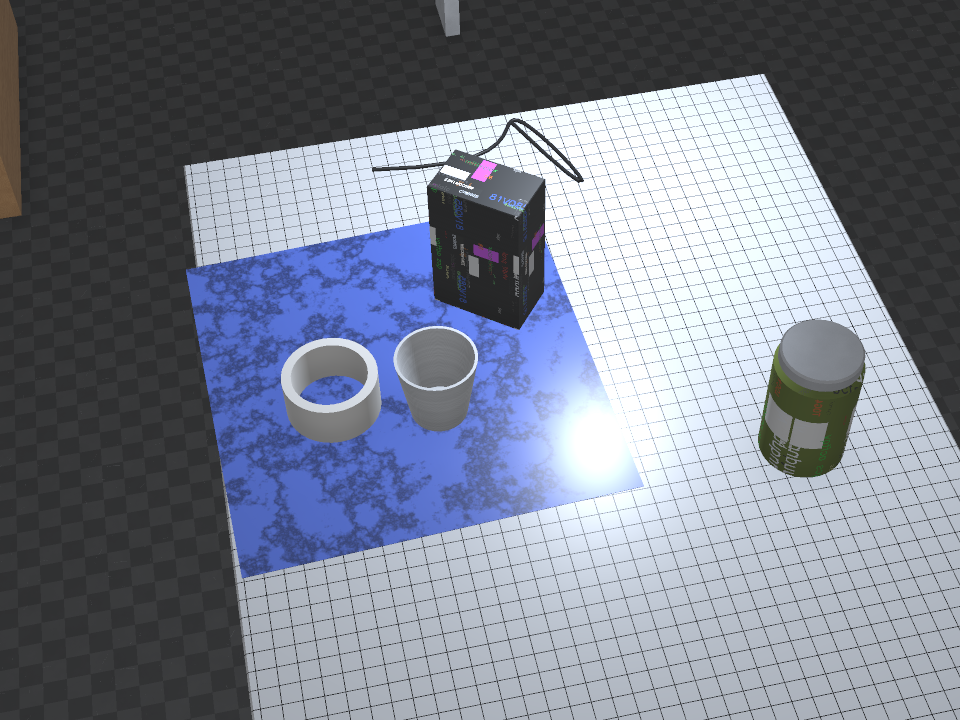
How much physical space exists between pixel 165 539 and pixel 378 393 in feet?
3.768

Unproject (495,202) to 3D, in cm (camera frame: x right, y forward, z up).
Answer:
(1.5, 146.3, 15.3)

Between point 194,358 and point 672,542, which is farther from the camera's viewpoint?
point 194,358

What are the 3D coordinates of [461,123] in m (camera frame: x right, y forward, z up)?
(-0.022, 1.788, 0.281)

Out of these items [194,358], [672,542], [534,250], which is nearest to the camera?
[672,542]

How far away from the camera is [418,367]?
4.917 feet

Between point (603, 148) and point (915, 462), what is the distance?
53.4 cm

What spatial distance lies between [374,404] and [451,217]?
0.658ft

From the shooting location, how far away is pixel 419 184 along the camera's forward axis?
1722 millimetres

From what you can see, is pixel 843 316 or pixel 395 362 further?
pixel 843 316

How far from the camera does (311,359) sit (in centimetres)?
151.2

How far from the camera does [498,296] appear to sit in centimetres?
155.0

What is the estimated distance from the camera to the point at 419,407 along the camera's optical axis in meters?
1.460

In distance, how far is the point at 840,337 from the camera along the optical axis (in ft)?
4.489

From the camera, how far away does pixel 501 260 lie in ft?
4.943

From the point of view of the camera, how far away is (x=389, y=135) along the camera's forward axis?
177.7 centimetres

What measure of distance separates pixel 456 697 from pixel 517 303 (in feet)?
1.401

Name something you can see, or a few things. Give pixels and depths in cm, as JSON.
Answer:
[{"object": "cup", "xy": [437, 368], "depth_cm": 150.9}]
